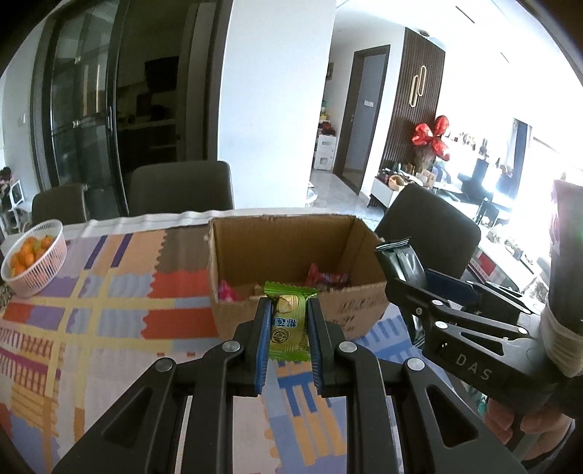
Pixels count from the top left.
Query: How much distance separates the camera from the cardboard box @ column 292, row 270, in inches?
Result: 15.7 in
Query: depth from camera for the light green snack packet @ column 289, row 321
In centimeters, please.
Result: 11.4 cm
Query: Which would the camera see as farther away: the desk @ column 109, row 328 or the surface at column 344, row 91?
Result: the surface at column 344, row 91
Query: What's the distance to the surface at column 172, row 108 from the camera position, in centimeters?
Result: 248.0 cm
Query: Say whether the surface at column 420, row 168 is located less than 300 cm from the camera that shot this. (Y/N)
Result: Y
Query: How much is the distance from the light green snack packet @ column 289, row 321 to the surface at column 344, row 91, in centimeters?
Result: 376.6 cm
